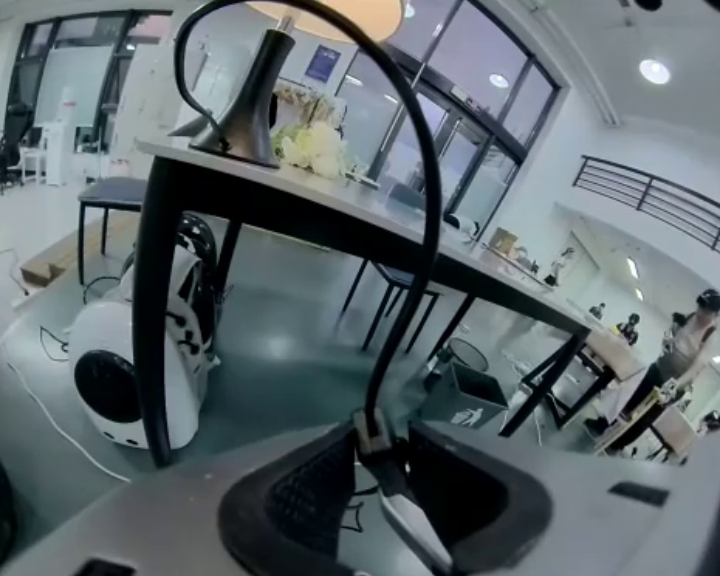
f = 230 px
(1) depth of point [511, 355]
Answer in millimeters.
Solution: Point [511, 355] sits about 1889 millimeters away.
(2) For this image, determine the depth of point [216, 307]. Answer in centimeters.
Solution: About 76.5 centimeters.
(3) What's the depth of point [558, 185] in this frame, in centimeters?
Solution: The depth is 366.5 centimeters.
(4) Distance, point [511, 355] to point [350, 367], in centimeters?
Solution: Estimated: 170.0 centimeters.
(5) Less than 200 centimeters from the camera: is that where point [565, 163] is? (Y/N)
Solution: N.
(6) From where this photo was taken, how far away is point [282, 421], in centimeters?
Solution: Maybe 70.6 centimeters.
